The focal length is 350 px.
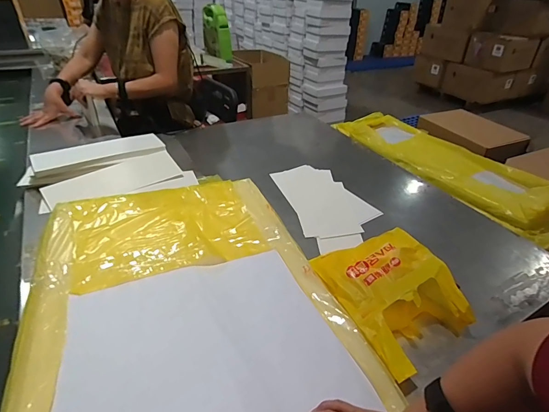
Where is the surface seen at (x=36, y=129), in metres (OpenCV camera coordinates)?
(-0.875, -0.283, 1.359)

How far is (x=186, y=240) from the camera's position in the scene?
72.1 centimetres

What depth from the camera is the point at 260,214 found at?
829mm

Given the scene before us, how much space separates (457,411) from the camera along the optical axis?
0.361 metres

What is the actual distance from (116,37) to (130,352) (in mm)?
1361

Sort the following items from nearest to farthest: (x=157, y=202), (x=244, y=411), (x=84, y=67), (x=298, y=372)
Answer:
1. (x=244, y=411)
2. (x=298, y=372)
3. (x=157, y=202)
4. (x=84, y=67)

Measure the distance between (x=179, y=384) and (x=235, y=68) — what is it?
82.73 inches

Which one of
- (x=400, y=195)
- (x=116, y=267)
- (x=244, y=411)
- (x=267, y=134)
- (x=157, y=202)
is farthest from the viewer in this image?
(x=267, y=134)

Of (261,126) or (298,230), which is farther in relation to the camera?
(261,126)

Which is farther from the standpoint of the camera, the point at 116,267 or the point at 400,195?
the point at 400,195

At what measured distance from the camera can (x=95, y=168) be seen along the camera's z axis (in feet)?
3.368

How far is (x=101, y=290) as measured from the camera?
60.8cm

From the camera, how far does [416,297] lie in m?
0.574

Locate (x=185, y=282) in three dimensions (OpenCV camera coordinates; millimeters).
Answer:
(-154, 136, 626)

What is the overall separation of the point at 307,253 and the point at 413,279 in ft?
0.854

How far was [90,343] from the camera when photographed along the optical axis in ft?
1.719

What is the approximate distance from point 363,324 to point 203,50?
7.182ft

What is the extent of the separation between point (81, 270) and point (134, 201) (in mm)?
225

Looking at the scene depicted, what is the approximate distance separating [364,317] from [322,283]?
0.114 m

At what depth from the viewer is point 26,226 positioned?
0.854m

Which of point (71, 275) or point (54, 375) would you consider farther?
point (71, 275)

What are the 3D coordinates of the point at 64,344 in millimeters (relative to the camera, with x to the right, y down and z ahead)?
(-298, 199, 522)

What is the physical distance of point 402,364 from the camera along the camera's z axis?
20.38 inches
